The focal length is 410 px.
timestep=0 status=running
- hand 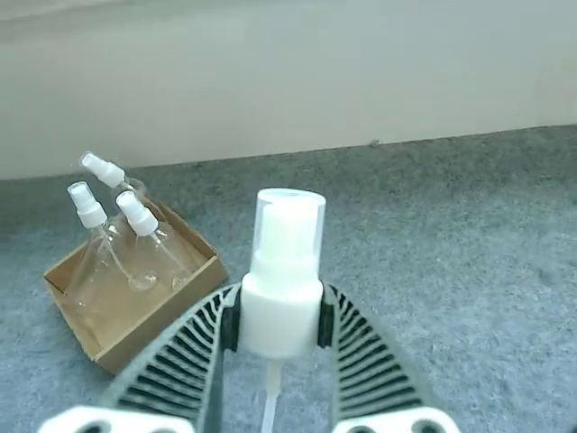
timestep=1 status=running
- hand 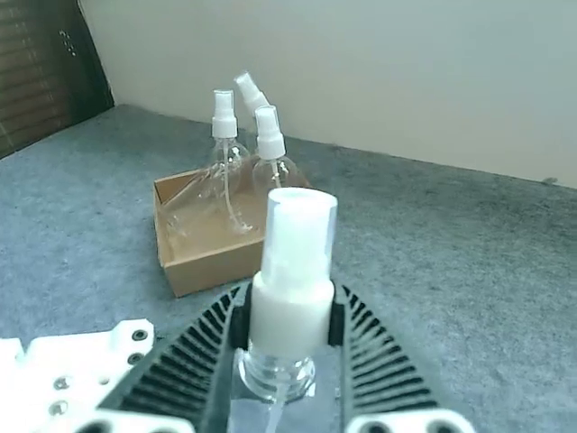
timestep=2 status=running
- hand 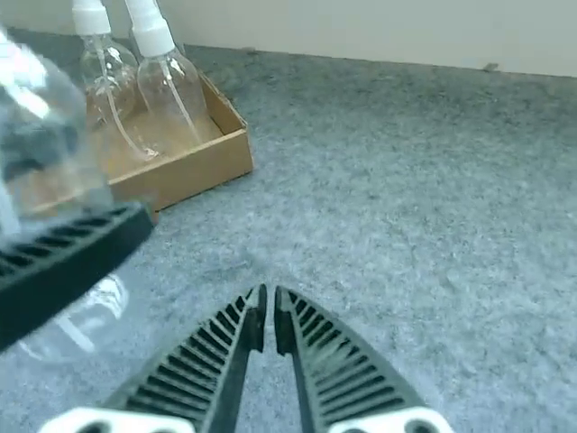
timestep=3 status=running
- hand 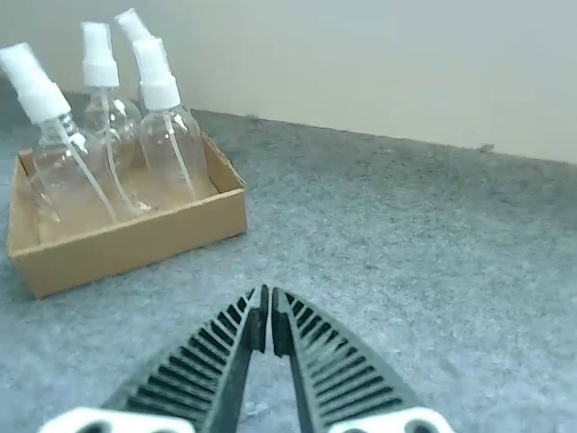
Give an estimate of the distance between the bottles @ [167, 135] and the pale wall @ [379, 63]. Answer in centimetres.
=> 24.1cm
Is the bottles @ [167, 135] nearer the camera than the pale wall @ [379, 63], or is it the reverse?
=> The closer one is the bottles.
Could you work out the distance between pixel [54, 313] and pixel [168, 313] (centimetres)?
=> About 7.3cm apart.
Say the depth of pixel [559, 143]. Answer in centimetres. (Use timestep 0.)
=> The camera is 49.7cm from pixel [559, 143].
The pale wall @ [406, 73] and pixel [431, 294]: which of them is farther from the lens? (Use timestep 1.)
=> The pale wall @ [406, 73], I'd say.
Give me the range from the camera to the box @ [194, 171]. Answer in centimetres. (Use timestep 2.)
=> It's about 30.3cm away.
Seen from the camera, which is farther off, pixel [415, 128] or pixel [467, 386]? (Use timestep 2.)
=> Pixel [415, 128], I'd say.
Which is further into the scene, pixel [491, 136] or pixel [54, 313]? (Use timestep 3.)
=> Probably pixel [491, 136].
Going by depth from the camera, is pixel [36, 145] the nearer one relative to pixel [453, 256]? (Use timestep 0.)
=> No
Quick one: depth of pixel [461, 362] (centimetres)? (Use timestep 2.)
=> That's 21.7cm.
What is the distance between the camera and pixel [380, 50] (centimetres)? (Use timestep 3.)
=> 40.6cm, roughly.
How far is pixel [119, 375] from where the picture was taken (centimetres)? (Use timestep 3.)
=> The camera is 22.5cm from pixel [119, 375].
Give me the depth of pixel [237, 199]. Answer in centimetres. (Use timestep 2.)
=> The camera is 31.4cm from pixel [237, 199].
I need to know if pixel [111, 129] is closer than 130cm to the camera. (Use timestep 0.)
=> Yes
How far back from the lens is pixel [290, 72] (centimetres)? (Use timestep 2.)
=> That's 44.0cm.
